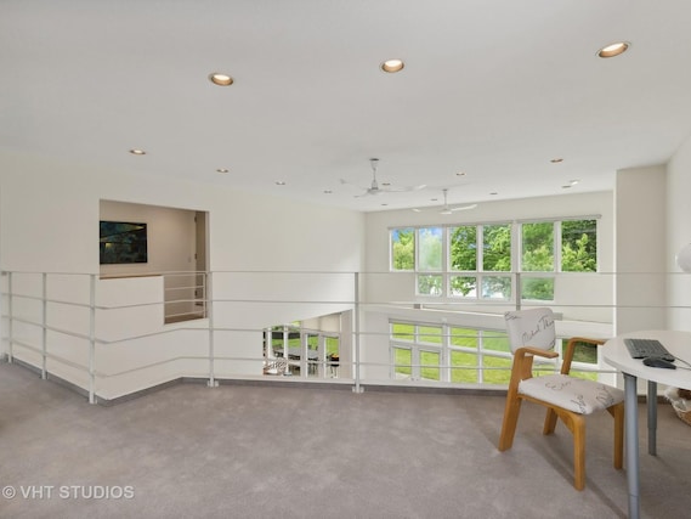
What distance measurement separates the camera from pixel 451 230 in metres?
8.74

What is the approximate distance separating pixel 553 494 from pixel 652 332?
1.17 metres

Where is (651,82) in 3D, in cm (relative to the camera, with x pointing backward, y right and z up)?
(-244, 211, 122)

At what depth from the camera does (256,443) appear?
2.29m

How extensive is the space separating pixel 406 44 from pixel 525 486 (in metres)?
2.43

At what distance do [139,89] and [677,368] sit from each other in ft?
11.3

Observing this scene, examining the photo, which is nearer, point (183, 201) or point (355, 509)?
point (355, 509)

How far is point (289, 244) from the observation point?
24.3ft

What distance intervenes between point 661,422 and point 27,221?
6.20 m

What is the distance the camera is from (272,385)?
328cm

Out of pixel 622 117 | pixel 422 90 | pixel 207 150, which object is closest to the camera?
pixel 422 90

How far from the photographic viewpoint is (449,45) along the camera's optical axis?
6.54 feet

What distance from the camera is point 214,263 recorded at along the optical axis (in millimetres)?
6044

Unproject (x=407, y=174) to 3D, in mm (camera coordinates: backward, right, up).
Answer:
(-5044, 878, 1200)

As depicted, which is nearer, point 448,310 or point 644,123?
point 644,123

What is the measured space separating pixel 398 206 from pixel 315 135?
5089 millimetres

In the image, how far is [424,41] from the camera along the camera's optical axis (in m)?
1.96

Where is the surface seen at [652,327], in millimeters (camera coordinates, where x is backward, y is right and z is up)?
(-4769, 4139, -915)

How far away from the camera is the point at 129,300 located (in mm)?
4928

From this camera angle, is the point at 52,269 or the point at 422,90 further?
the point at 52,269

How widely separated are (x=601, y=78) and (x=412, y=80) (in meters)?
1.27

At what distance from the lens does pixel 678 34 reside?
190cm

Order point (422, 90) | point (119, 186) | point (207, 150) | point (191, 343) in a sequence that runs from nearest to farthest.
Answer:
1. point (422, 90)
2. point (207, 150)
3. point (119, 186)
4. point (191, 343)
